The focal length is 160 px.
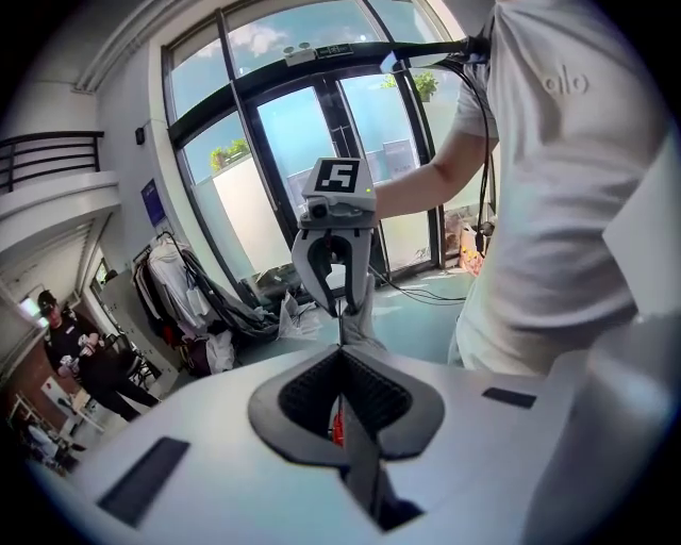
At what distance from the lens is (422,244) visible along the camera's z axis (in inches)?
73.24

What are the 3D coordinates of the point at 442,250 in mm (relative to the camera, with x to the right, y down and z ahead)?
(1294, -248, 1842)

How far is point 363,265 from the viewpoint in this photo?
0.182 metres

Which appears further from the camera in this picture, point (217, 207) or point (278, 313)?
point (278, 313)

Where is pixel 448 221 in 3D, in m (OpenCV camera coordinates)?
(1.347, -0.602, 1.742)

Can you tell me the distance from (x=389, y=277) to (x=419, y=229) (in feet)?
2.269

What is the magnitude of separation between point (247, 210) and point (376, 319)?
70.14 inches

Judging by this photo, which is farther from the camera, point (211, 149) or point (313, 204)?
point (211, 149)

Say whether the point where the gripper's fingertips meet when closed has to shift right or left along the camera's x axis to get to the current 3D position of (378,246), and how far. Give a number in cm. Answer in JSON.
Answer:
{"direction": "right", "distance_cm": 42.0}

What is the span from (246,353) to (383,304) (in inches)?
64.80

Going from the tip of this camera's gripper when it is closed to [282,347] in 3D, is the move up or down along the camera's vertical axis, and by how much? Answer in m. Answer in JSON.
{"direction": "down", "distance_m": 0.759}

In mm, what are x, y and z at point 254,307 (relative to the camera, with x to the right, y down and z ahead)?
(-1178, 510, 2031)

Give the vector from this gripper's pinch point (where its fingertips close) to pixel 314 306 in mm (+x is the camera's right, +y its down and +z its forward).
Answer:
(-341, 407, 1902)

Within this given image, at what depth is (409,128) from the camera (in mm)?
1258

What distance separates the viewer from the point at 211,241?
155.7 centimetres

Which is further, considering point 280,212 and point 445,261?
point 445,261

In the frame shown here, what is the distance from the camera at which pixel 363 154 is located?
1.359 metres

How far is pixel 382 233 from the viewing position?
1720 mm

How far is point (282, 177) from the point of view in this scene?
141.0 cm

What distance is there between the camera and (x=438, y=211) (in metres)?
1.622

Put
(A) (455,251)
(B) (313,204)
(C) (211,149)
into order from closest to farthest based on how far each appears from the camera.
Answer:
(B) (313,204) → (C) (211,149) → (A) (455,251)

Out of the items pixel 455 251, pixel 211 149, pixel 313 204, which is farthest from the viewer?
pixel 455 251

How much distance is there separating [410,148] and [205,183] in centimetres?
223.3

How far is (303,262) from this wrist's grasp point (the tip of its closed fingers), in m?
0.115

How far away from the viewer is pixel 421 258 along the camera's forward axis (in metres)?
1.934

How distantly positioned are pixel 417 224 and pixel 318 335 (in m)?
1.665

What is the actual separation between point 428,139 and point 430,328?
6.191 feet
